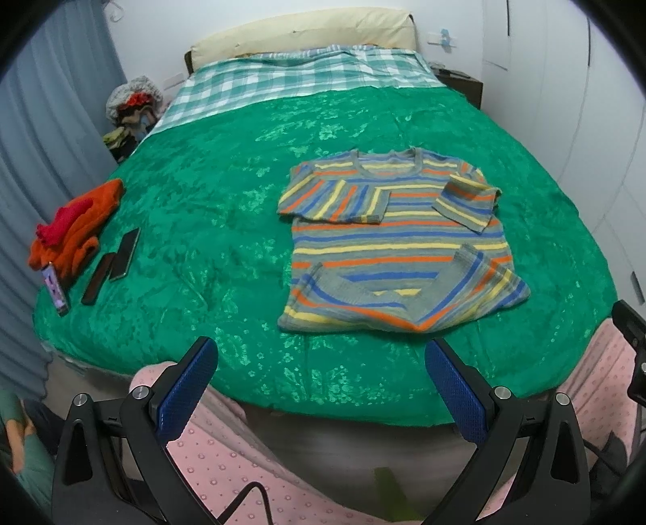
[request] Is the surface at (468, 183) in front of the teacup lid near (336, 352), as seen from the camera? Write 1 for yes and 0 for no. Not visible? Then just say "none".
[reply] none
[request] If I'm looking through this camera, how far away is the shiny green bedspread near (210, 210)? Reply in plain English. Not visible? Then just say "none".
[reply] Depth: 0.495 m.
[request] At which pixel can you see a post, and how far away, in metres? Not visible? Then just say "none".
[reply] none
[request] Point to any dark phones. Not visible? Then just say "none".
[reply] (117, 260)
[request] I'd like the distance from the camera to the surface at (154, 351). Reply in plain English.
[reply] It's roughly 0.304 m from the lens.
